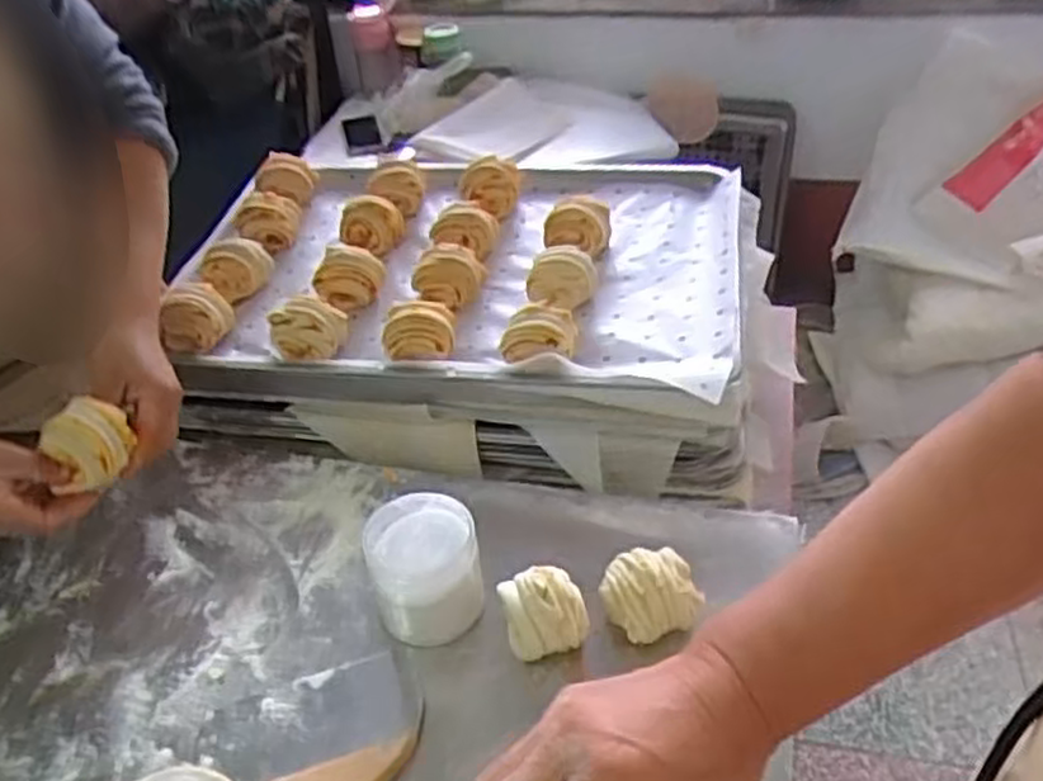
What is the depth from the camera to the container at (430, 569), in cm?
71.0
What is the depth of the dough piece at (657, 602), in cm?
69.9
